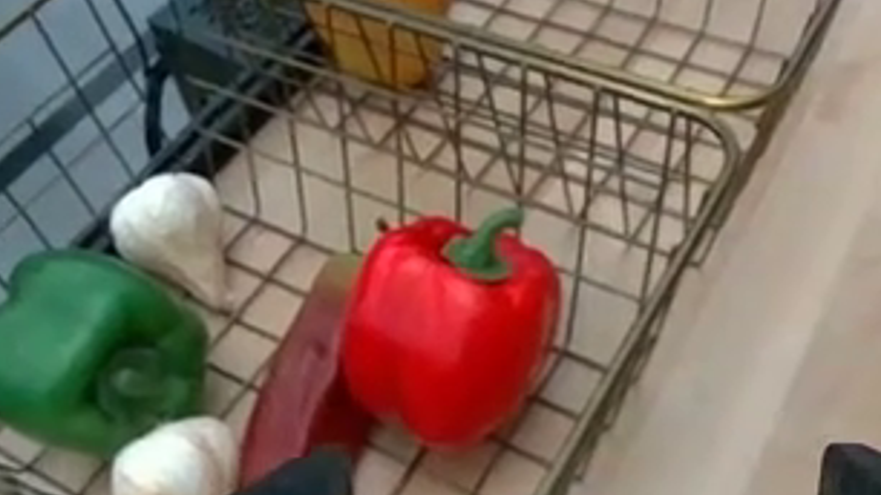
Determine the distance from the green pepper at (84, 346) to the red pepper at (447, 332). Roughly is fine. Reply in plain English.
A string stretched from the green pepper at (84, 346) to the red pepper at (447, 332) would measure 13cm.
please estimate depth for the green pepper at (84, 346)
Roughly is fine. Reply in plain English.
The green pepper at (84, 346) has a depth from the camera of 33cm.
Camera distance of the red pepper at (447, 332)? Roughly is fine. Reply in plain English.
The z-distance from the camera to the red pepper at (447, 332) is 33cm.
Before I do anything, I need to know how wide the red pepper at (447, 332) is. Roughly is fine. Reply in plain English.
A grasp on the red pepper at (447, 332) requires a jaw opening of about 8cm.
